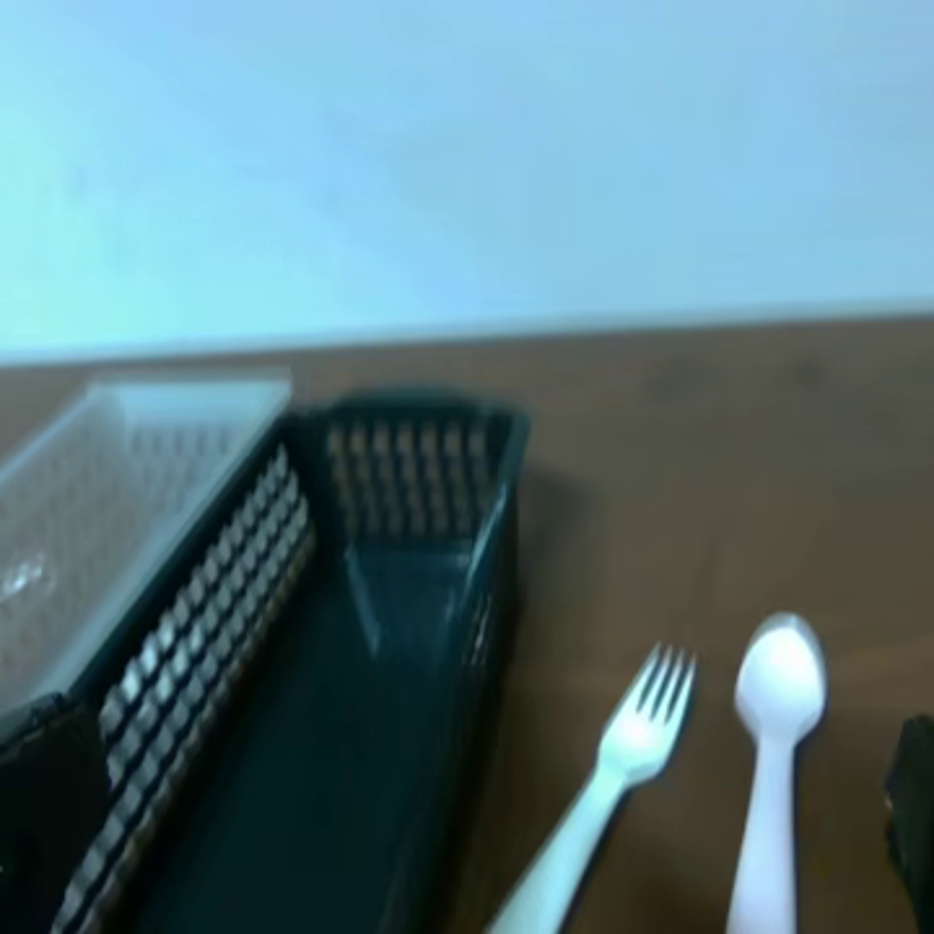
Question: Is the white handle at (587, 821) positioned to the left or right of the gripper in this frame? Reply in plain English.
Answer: My answer: right.

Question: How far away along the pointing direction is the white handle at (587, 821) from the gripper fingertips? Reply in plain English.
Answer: About 0.149 meters.

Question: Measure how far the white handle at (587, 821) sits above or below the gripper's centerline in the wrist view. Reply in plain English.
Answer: Target offset 0.171 meters down.

